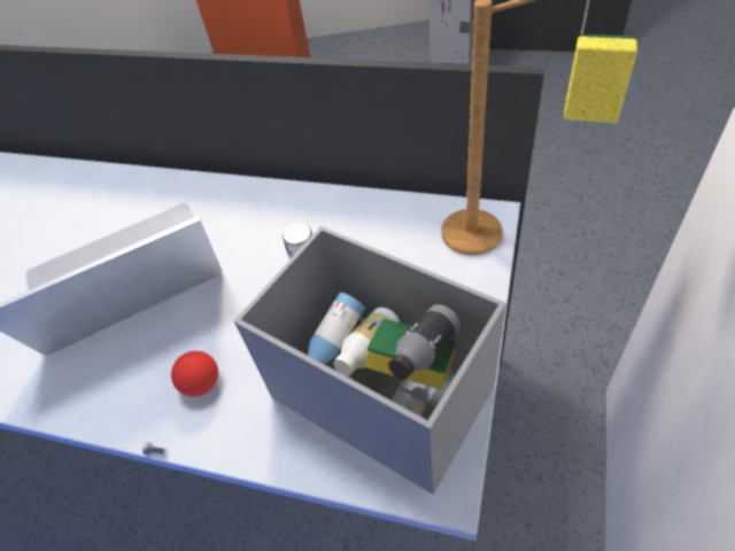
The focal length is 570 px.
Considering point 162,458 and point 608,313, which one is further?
point 608,313

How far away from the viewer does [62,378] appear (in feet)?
3.283

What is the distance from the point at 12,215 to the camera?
1.299 metres

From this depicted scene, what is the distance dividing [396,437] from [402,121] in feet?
2.094

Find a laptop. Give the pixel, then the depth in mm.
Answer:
(110, 280), 930 mm

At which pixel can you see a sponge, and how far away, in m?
(600,77), 0.768 m

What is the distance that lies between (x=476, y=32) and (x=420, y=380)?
485mm

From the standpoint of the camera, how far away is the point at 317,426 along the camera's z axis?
2.930 ft

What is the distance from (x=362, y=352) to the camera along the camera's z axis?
0.818 metres

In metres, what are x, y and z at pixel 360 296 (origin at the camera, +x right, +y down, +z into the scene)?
(-0.012, 0.035, 0.937)

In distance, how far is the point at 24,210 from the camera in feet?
4.279

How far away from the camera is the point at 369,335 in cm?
83.3

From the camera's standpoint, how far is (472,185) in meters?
1.005

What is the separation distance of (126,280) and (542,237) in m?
1.479

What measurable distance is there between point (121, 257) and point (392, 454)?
50.9 centimetres

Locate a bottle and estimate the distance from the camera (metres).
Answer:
(334, 328), 0.836 metres

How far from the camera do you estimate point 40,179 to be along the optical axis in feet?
4.502

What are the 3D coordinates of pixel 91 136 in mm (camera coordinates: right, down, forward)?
(-664, -335, 1374)

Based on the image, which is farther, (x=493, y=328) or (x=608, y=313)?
(x=608, y=313)

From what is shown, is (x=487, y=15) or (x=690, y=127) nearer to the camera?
(x=487, y=15)
